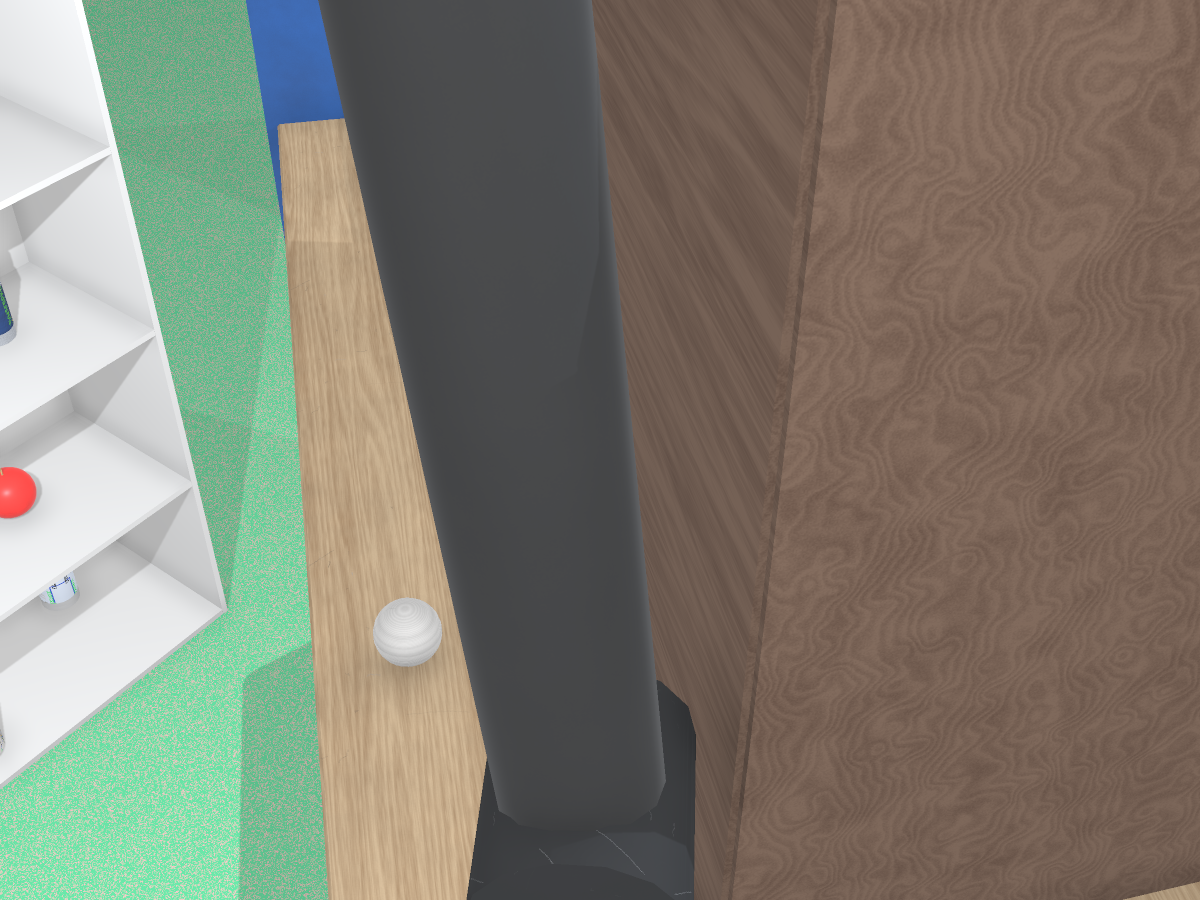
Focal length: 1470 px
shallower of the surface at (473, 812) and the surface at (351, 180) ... surface at (473, 812)
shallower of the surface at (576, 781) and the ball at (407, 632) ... surface at (576, 781)
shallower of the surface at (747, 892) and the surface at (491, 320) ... surface at (491, 320)
